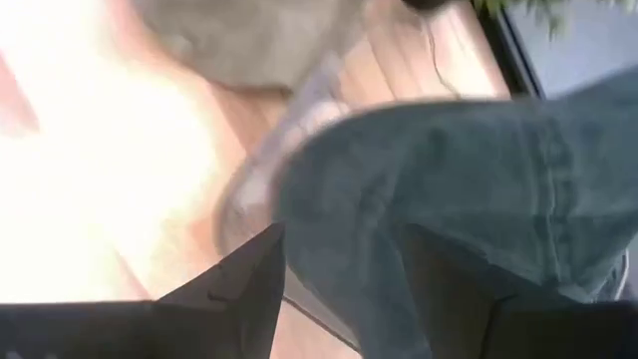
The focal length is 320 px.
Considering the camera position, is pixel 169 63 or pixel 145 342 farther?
pixel 169 63

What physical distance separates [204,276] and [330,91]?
0.233 metres

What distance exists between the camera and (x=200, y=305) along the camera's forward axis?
5.6 cm

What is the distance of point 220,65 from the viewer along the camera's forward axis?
0.248 metres

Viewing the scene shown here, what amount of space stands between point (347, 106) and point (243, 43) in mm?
98

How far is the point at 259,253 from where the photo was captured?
0.260 feet

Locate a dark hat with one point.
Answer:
(469, 189)

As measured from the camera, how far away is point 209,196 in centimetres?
24.4

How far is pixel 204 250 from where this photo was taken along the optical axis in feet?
0.794

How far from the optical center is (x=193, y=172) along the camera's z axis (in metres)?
0.242

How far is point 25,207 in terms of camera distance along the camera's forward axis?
8.23 inches

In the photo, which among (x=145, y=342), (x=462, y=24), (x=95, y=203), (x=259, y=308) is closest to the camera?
(x=145, y=342)

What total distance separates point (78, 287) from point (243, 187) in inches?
5.07

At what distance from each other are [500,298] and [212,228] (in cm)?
21.7

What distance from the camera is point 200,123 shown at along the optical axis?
0.244 metres

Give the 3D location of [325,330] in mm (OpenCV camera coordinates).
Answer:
(6, 124, 268)

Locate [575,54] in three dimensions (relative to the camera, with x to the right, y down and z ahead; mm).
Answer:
(291, -142, 360)

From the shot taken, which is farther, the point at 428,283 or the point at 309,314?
the point at 309,314
